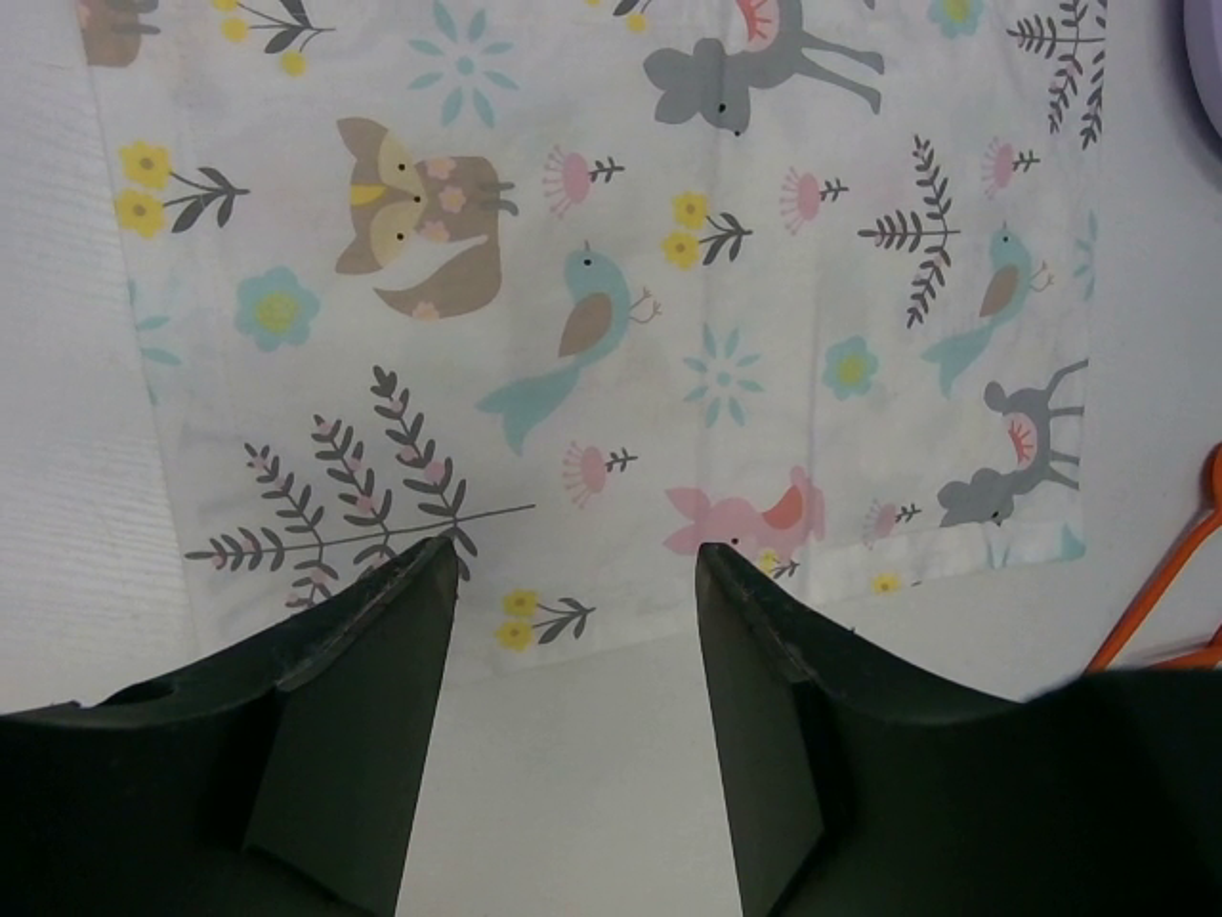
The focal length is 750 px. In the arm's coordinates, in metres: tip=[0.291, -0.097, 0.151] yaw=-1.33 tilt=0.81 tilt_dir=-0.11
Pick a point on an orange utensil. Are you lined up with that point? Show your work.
Orange utensil: at (1117, 639)
Spot straight below the gripper: (465, 469)
Error right in the image ≈ 0.344 m
Error up in the image ≈ -0.104 m
Image right, in the arm's axes = (cos(yaw), sin(yaw)) = (cos(-1.33), sin(-1.33)) = (0.238, -0.971)
Image up, in the arm's axes = (-sin(yaw), cos(yaw)) = (0.971, 0.238)
Move = error right × image right + error up × image up = 0.344 × (0.238, -0.971) + (-0.104) × (0.971, 0.238) = (-0.019, -0.359) m
Target = tip + move = (0.291, -0.097) + (-0.019, -0.359) = (0.272, -0.456) m
Distance to move = √((-0.019)² + (-0.359)²) = 0.360 m
Lined up (within 0.02 m)? 0.360 ≥ 0.02, so no
